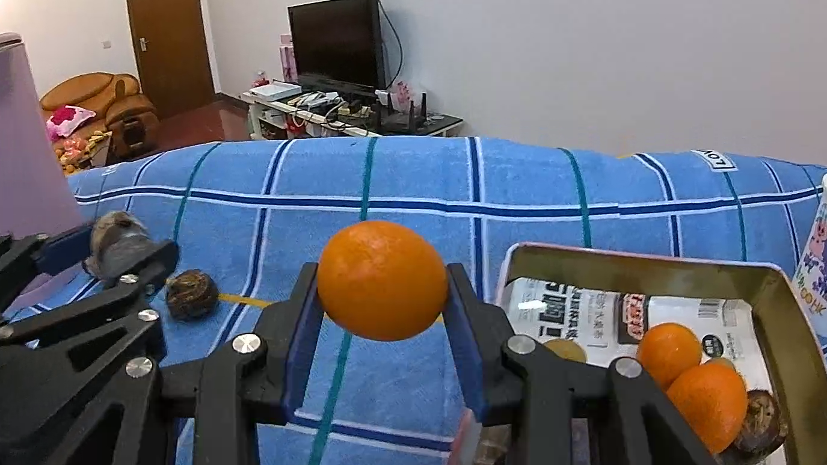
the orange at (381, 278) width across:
3.7 centimetres
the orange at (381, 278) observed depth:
9.5 centimetres
